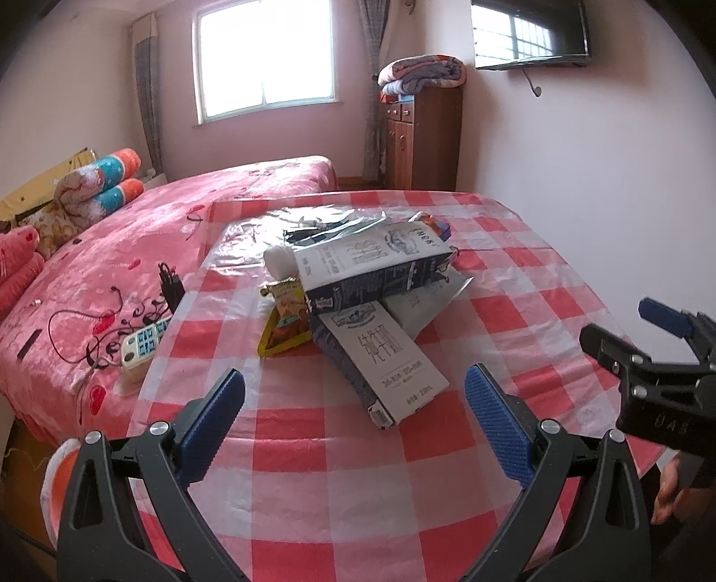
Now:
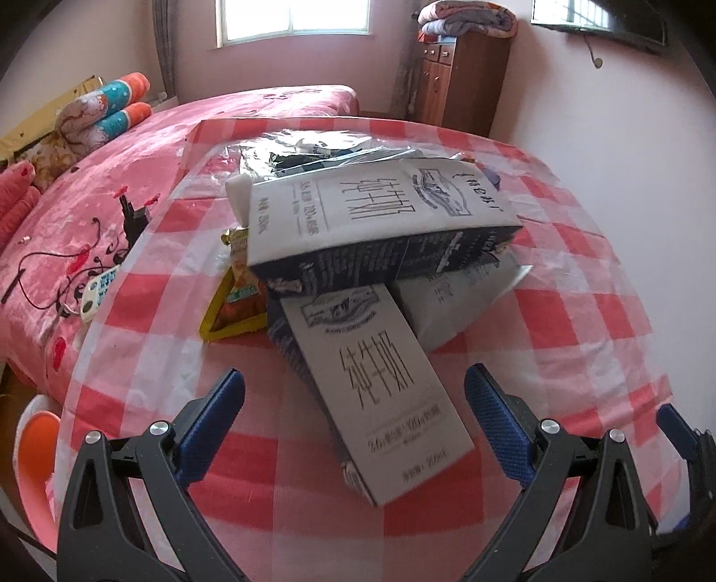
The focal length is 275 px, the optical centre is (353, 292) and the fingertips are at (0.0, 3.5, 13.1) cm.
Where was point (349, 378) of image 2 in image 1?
[365, 349]
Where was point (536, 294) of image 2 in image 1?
[488, 300]
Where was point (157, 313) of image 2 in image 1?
[218, 345]
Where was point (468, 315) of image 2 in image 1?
[432, 313]
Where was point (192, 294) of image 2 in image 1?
[245, 330]
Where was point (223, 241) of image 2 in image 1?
[261, 294]
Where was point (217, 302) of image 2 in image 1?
[268, 331]
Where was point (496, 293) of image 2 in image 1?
[449, 298]
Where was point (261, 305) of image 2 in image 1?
[302, 327]
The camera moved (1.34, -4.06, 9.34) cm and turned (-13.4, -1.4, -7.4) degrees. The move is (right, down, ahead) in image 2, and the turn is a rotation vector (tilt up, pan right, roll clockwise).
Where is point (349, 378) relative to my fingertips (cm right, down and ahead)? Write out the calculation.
In image 1: (365, 349)
Lens distortion: small
With the camera's turn undone = (365, 349) rotated by (13.4, 1.4, 7.4) degrees = (368, 286)
Shift in y = 286 - 378 = -92 px
Pixels from centre = 286 - 292 = -6 px
Depth = (focal length * move down - pixels from centre * move ahead) / shift = (275 * (-4.06) - (-6) * 9.34) / (-92) = (-1116.5 - (-56.04)) / (-92) = -1060.46 / (-92) = 11.5 cm
Right of the camera = (x - centre x) * depth / focal length = (349 - 353) * 11.5 / 275 = -0.2 cm
Down from the camera = (y - centre y) * depth / focal length = (378 - 292) * 11.5 / 275 = 3.6 cm
Offset = (right, down, depth) - fingertips = (-0.2, 3.6, 11.5) - (0.0, 3.5, 13.1) = (-0.2, 0.1, -1.6) cm
Is that point where the fingertips would close? yes
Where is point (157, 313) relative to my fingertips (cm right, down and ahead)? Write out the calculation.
In image 1: (218, 345)
Lens distortion: too large to triangulate
Depth by eye ≈ 16.9 cm
Right of the camera ≈ -14.8 cm
Down from the camera ≈ 1.6 cm
Offset = (right, down, depth) - fingertips = (-14.8, 1.6, 16.9) - (0.0, 3.5, 13.1) = (-14.8, -1.9, 3.8) cm
Is that point where the fingertips would close? no
